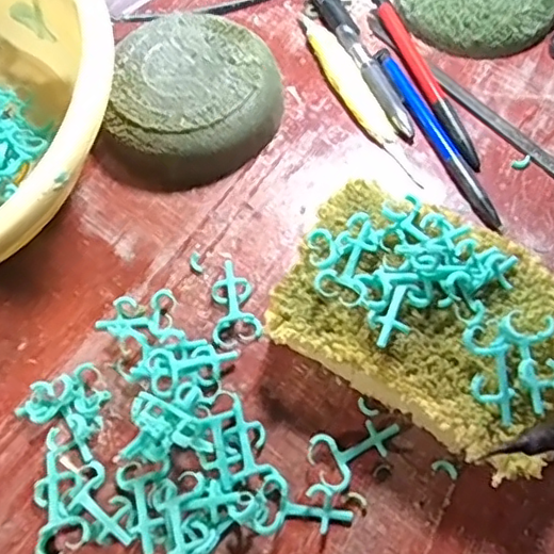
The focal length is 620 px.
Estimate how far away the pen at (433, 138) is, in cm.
36.5
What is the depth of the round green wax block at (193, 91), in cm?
36.4
